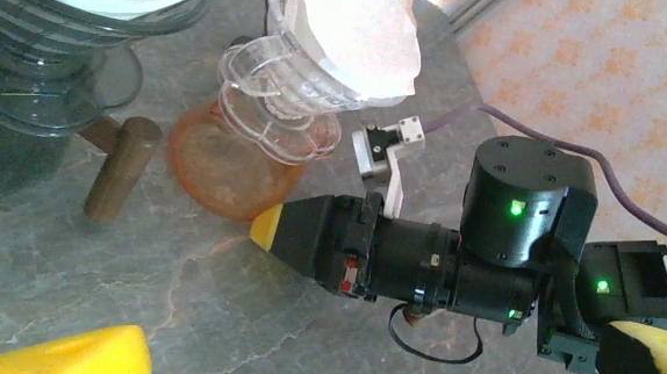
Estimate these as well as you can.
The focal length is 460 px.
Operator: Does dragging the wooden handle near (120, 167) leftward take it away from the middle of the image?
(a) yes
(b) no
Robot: a
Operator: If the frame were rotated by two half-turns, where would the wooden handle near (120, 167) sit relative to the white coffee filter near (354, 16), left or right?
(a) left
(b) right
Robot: a
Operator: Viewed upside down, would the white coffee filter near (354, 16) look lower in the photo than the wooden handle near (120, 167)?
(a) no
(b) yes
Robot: b
